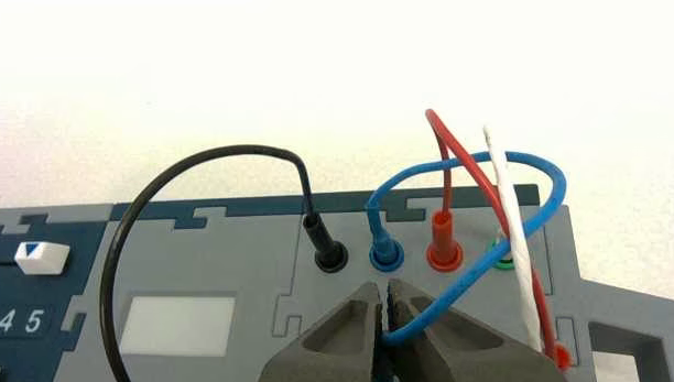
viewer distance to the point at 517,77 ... 0.33 m.
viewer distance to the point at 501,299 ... 0.17 m.
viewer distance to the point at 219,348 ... 0.19 m.
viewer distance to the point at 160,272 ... 0.21 m.
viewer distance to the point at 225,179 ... 0.34 m.
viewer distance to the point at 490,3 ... 0.38 m.
